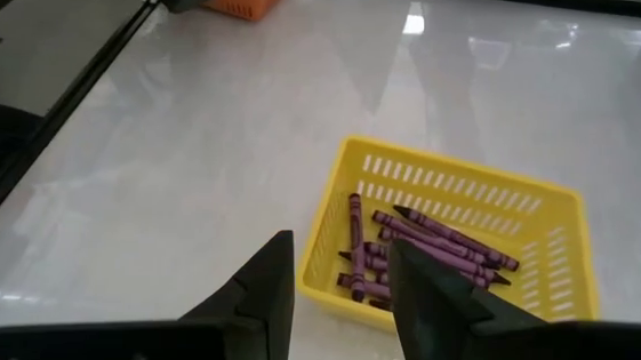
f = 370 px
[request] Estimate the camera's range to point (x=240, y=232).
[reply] Seen from the camera, point (x=240, y=232) lies at a depth of 26.7 cm.
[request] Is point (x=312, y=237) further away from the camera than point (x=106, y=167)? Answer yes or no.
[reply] no
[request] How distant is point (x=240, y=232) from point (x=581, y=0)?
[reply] Between point (x=581, y=0) and point (x=240, y=232), the distance is 50.5 cm.
